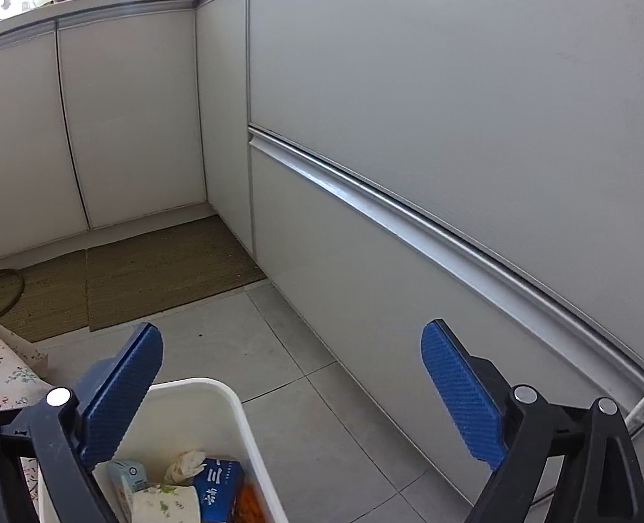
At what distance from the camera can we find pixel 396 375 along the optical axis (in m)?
0.426

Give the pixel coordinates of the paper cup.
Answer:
[166, 511]

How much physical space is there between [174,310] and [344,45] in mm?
674

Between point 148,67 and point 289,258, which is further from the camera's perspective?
point 148,67

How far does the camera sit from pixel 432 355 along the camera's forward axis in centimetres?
10.4

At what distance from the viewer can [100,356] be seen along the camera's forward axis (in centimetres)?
59.6

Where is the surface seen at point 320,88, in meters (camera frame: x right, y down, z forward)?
(0.002, -0.218, 0.385)

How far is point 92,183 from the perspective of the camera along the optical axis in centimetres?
77.9

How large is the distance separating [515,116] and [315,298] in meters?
0.435

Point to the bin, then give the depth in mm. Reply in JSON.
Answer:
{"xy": [267, 490], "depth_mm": 229}

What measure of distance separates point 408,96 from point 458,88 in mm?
59

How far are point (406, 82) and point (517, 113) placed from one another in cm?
11.7

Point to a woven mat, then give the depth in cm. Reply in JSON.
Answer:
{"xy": [158, 278], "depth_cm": 82.7}

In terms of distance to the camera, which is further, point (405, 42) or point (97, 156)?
point (97, 156)

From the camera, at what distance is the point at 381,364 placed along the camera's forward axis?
45.4cm

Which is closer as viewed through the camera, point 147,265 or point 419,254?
point 419,254

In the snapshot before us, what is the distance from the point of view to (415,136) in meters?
0.292

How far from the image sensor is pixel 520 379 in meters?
0.257

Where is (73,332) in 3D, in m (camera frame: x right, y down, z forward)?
(-0.587, 0.186, 0.630)

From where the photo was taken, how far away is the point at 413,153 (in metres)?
0.302
